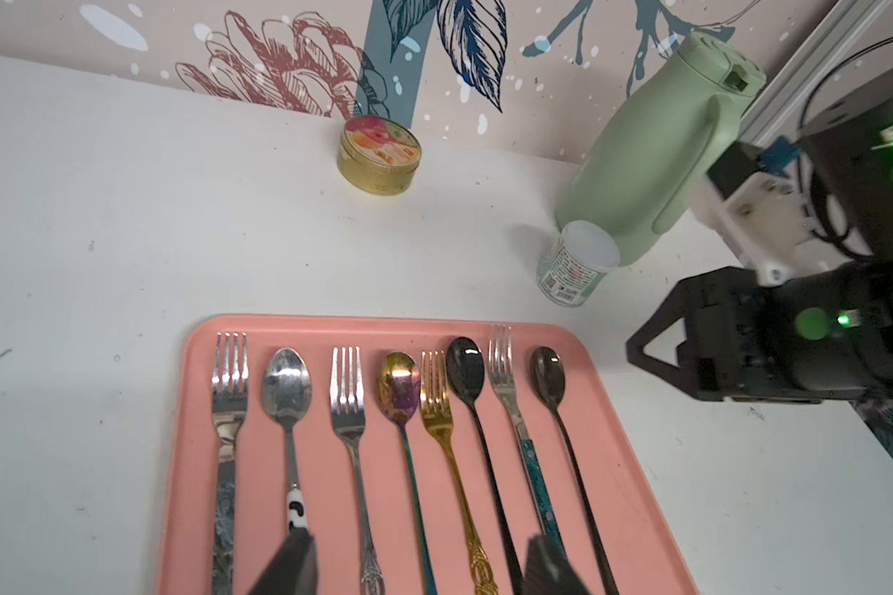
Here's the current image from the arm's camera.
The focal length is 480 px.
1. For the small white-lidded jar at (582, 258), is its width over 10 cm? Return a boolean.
False
